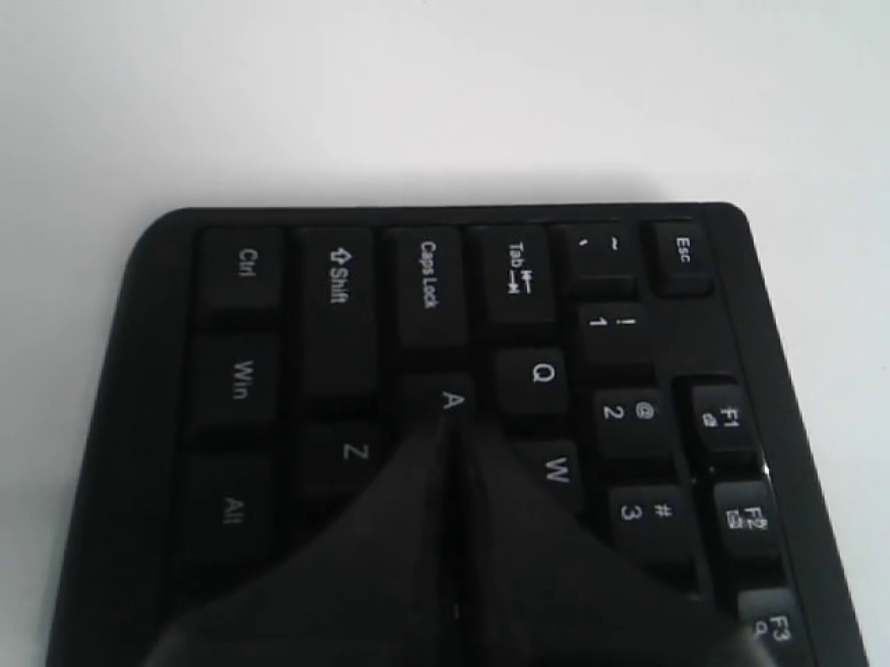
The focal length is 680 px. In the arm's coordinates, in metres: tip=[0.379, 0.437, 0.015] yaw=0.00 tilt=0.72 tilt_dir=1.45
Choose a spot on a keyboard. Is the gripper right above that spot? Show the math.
Keyboard: at (282, 341)
Spot straight below the gripper: (434, 509)
Offset right in the image ≈ -0.033 m
Offset up in the image ≈ 0.030 m
Image right, in the arm's axes = (cos(yaw), sin(yaw)) = (cos(0.00), sin(0.00)) = (1.000, 0.000)
Image up, in the arm's axes = (-sin(yaw), cos(yaw)) = (0.000, 1.000)
Move = offset right × image right + offset up × image up = -0.033 × (1.000, 0.000) + 0.030 × (0.000, 1.000) = (-0.033, 0.030) m
Target = tip + move = (0.379, 0.437) + (-0.033, 0.030) = (0.346, 0.467) m
Length of the move = √((-0.033)² + 0.030²) = 0.045 m
Lined up (within 0.02 m)? 0.045 ≥ 0.02, so no
